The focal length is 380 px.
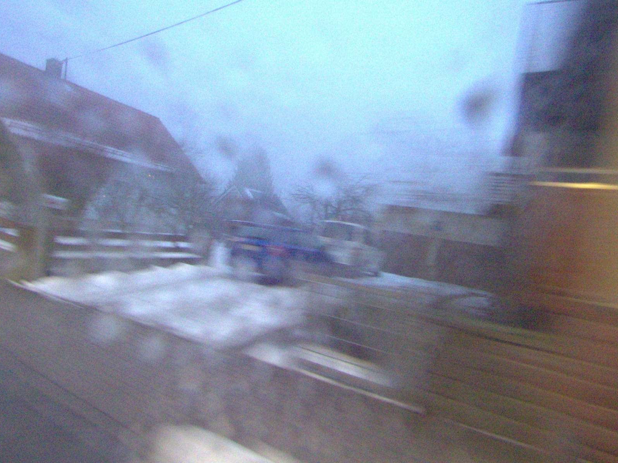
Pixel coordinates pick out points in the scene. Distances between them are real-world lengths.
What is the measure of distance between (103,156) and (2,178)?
4.23 metres

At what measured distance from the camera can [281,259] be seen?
8.88 meters

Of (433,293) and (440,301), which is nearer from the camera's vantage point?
(440,301)

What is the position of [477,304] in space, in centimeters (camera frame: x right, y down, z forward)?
(159, 67, 370)

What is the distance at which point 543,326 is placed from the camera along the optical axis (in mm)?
7297

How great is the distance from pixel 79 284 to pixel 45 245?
0.89m

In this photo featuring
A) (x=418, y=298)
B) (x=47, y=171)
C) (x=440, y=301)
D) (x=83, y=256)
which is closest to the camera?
(x=418, y=298)

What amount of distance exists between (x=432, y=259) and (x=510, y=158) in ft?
3.81

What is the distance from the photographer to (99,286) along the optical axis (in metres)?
6.64

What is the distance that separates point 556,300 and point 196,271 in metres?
7.95

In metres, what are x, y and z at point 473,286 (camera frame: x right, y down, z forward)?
(1.57, 0.52, 3.74)

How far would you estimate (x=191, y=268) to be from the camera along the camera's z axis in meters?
9.41

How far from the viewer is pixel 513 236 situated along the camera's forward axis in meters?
3.69

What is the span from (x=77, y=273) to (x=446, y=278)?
642cm

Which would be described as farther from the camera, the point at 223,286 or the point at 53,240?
the point at 223,286

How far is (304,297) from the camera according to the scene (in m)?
3.96

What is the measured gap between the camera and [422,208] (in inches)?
162

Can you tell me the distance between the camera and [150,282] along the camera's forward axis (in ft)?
24.7

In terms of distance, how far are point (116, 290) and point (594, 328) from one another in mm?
6744

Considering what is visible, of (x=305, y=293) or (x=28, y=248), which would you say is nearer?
(x=305, y=293)

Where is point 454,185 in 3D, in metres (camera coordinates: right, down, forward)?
(1.43, -0.44, 3.87)

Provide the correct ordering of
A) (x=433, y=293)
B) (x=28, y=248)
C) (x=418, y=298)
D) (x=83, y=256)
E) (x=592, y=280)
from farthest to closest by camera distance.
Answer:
(x=83, y=256) → (x=28, y=248) → (x=433, y=293) → (x=418, y=298) → (x=592, y=280)

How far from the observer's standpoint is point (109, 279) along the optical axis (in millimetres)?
7105
